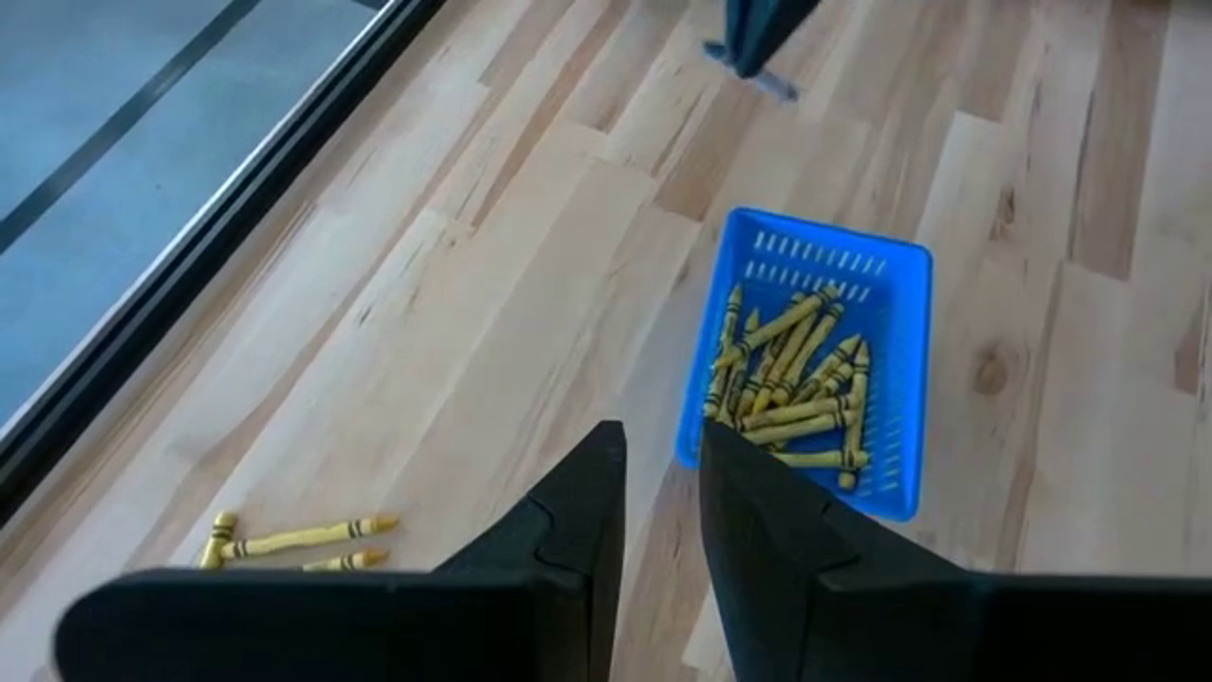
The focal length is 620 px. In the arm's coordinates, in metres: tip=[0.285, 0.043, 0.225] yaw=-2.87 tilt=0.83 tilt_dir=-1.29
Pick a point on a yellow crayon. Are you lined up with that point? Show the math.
Yellow crayon: pixel (343, 531)
Spot straight below the gripper: (640, 591)
Gap right in the image ≈ -0.159 m
Gap up in the image ≈ 0.030 m
Image right, in the arm's axes = (cos(yaw), sin(yaw)) = (cos(-2.87), sin(-2.87)) = (-0.963, -0.268)
Image up, in the arm's axes = (-sin(yaw), cos(yaw)) = (0.268, -0.963)
Move = gap right * image right + gap up * image up = -0.159 * (-0.963, -0.268) + 0.030 * (0.268, -0.963) = (0.161, 0.014) m
Target = tip + move = (0.285, 0.043) + (0.161, 0.014) = (0.446, 0.057) m
Distance to move = sqrt(0.161^2 + 0.014^2) = 0.162 m
Lined up (within 0.02 m)? 0.162 >= 0.02, so no
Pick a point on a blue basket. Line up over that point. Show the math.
Blue basket: pixel (784, 254)
Spot straight below the gripper: (640, 591)
Gap right in the image ≈ 0.090 m
Gap up in the image ≈ 0.182 m
Image right, in the arm's axes = (cos(yaw), sin(yaw)) = (cos(-2.87), sin(-2.87)) = (-0.963, -0.268)
Image up, in the arm's axes = (-sin(yaw), cos(yaw)) = (0.268, -0.963)
Move = gap right * image right + gap up * image up = 0.090 * (-0.963, -0.268) + 0.182 * (0.268, -0.963) = (-0.038, -0.199) m
Target = tip + move = (0.285, 0.043) + (-0.038, -0.199) = (0.247, -0.156) m
Distance to move = sqrt((-0.038)^2 + (-0.199)^2) = 0.203 m
Lined up before moving (within 0.02 m)? 0.203 >= 0.02, so no
